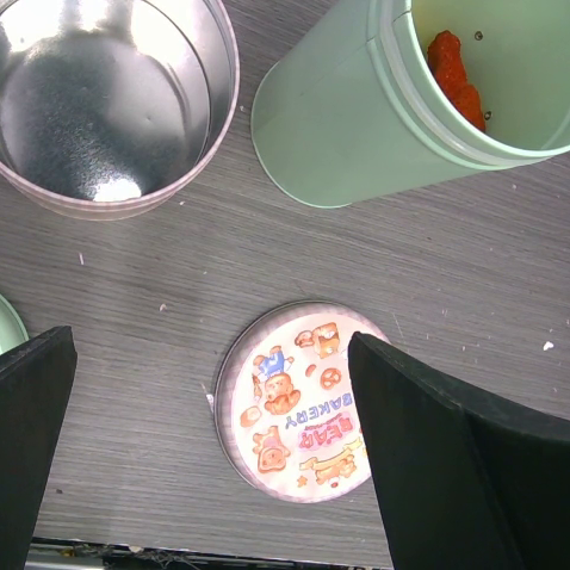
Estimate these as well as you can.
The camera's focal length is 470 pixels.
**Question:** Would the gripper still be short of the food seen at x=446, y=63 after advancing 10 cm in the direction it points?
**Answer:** Yes.

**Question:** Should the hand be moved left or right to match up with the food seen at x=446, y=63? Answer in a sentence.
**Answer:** Relative to the gripper, the food seen at x=446, y=63 is on the right.

